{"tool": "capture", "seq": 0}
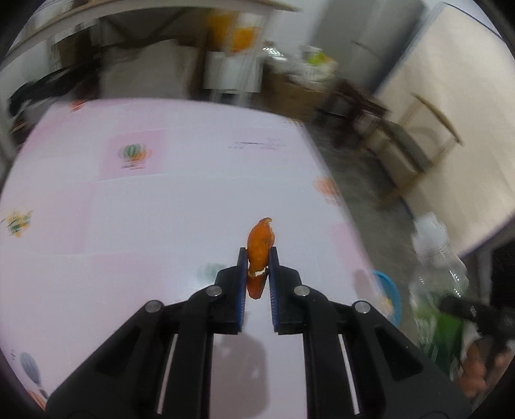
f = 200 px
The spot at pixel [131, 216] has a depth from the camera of 7.6 inches.
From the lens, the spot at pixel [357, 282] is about 9.0 inches away.
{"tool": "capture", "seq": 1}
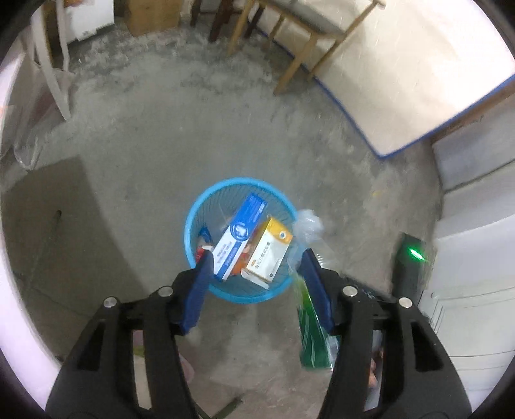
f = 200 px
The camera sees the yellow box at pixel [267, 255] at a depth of 15.2 inches.
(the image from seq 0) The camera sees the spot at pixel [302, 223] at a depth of 10.1 inches.
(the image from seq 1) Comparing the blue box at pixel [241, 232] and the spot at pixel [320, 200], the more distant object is the spot at pixel [320, 200].
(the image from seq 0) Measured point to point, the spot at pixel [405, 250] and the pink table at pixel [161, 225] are 51.4 inches apart.
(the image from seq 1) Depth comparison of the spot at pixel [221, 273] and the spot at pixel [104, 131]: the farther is the spot at pixel [104, 131].
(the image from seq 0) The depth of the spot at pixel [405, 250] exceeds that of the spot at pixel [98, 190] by 30.3 inches.
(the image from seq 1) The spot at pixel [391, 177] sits 41.2 inches from the camera.
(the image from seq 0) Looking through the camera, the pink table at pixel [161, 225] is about 7.9 inches away.
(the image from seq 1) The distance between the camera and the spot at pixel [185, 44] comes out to 29.1 inches.
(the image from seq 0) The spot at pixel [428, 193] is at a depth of 39.9 inches.
